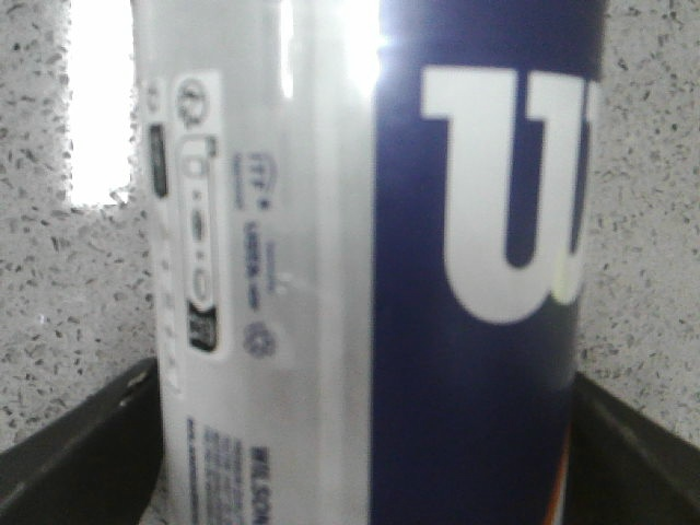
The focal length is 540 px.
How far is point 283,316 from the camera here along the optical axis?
0.066 m

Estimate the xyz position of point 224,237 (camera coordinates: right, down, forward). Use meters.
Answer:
(-0.015, -0.001, 0.066)

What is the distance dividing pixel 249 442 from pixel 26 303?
0.260ft

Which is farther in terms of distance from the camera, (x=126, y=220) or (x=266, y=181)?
(x=126, y=220)

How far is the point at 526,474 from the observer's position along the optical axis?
75 mm

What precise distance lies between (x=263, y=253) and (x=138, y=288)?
0.074 meters

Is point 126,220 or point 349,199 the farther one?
point 126,220

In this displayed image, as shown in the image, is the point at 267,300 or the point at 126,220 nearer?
the point at 267,300

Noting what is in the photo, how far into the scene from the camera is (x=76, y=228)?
122 mm

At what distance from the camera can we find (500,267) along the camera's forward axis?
0.065 meters

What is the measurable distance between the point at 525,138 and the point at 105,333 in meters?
0.106

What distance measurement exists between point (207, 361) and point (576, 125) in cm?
5.6

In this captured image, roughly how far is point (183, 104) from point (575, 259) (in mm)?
55

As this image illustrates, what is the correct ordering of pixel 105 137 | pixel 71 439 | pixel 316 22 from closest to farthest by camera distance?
pixel 316 22 → pixel 71 439 → pixel 105 137

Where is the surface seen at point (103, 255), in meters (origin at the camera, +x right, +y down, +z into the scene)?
(-0.056, 0.001, 0.124)

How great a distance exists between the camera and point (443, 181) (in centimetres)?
6.1

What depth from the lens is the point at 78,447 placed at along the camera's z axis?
0.079 meters

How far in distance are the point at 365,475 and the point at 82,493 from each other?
44 mm

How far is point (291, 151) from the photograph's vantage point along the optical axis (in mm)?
61

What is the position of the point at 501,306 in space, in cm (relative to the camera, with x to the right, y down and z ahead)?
(1.9, 0.7, 6.6)

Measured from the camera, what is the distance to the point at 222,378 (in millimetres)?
71

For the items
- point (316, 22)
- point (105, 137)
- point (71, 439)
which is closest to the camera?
point (316, 22)

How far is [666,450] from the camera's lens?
0.254 feet
